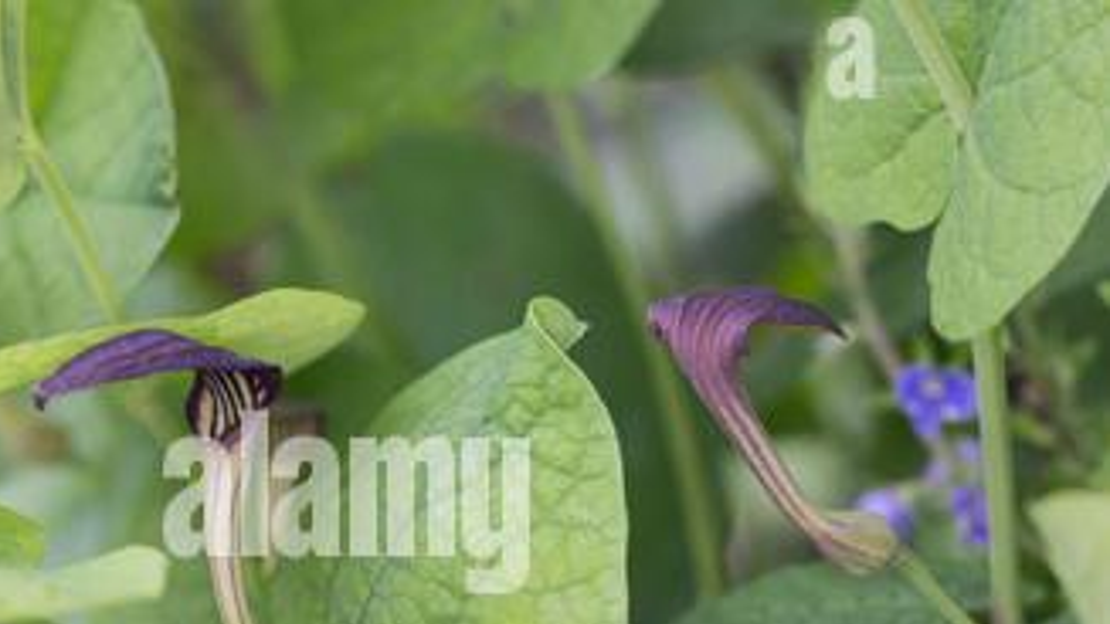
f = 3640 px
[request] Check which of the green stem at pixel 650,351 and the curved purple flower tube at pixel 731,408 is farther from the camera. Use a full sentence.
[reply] In terms of distance to the camera, between the green stem at pixel 650,351 and the curved purple flower tube at pixel 731,408 the larger belongs to the green stem.
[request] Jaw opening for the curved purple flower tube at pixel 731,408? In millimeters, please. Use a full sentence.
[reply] To grasp the curved purple flower tube at pixel 731,408, the gripper must open about 14 mm.
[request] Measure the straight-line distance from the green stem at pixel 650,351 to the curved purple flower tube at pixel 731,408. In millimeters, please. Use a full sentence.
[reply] The green stem at pixel 650,351 and the curved purple flower tube at pixel 731,408 are 151 mm apart.
